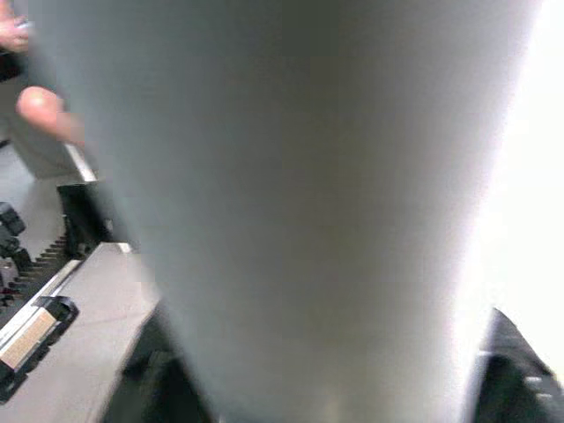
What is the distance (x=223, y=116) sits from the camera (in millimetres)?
42

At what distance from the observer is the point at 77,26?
4.0cm

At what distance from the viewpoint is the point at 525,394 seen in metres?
0.06

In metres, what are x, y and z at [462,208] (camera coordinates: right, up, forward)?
(0.025, 0.000, 0.048)

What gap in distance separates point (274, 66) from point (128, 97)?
1.8 centimetres

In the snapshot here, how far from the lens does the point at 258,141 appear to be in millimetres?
43

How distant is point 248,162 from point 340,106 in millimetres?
13

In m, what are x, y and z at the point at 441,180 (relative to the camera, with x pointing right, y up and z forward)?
(0.020, 0.004, 0.046)

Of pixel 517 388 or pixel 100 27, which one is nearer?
pixel 100 27

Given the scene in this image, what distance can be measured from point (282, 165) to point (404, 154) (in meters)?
0.01

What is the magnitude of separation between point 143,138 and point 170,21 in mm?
14

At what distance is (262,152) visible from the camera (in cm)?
4.3

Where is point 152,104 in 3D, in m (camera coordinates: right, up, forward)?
(-0.016, 0.013, 0.043)

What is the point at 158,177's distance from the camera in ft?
0.15

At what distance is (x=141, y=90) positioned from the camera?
0.139ft

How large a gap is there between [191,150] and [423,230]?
32 mm

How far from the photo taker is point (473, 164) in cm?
4.6

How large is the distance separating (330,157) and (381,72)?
0.01m

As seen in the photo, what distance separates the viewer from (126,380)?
0.06 m
